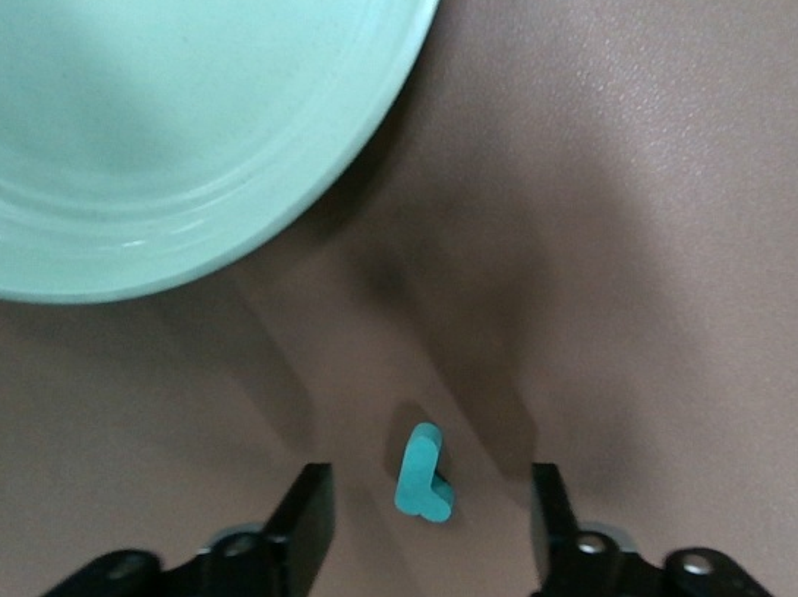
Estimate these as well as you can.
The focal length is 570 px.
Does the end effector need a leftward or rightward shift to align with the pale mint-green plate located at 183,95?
Left

